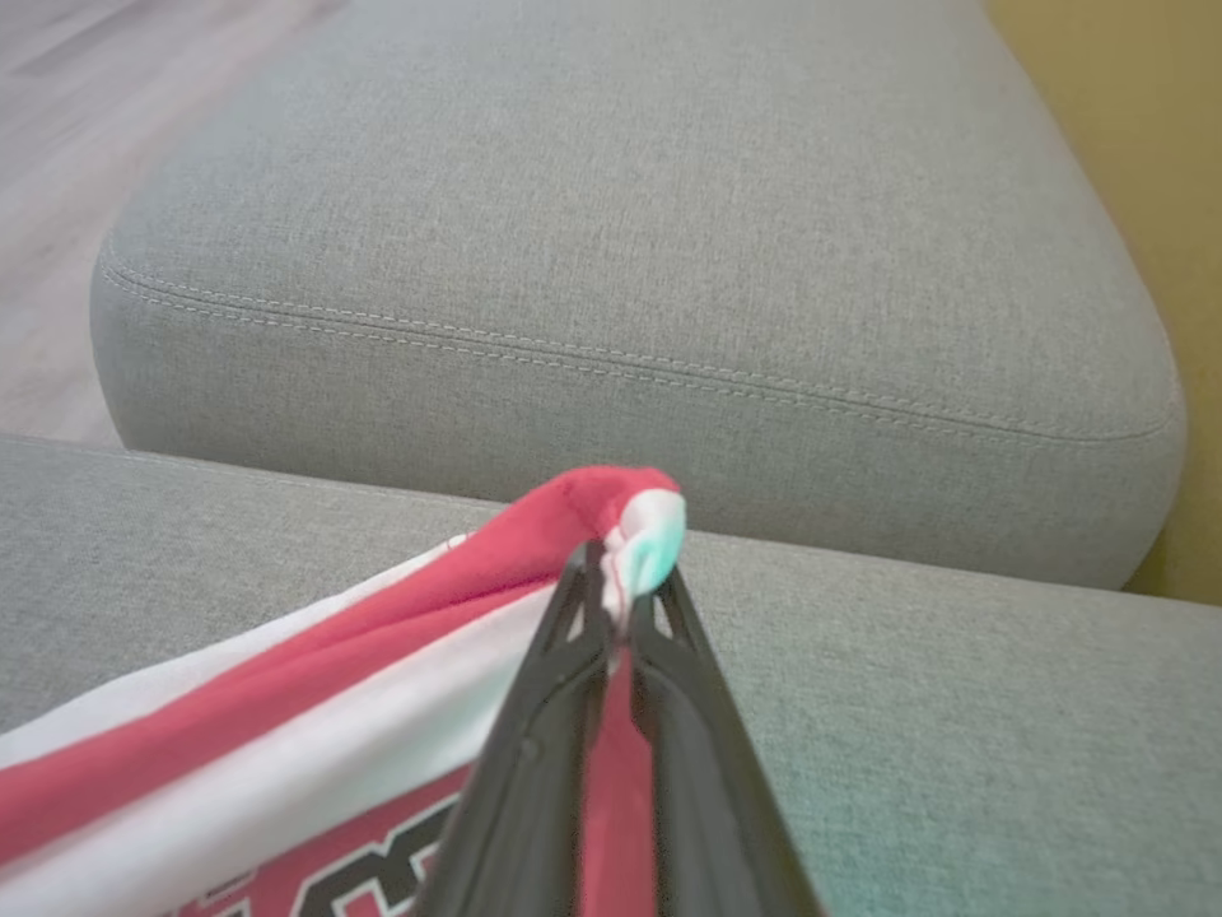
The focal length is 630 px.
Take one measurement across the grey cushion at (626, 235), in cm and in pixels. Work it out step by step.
Actual size: about 50.2 cm
Edge pixels: (159, 168), (1153, 311)
Apparent size = sqrt((1153 - 159)^2 + (311 - 168)^2) = 1004 px
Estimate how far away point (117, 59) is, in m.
1.184
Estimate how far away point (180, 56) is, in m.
1.191
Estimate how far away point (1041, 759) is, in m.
0.141
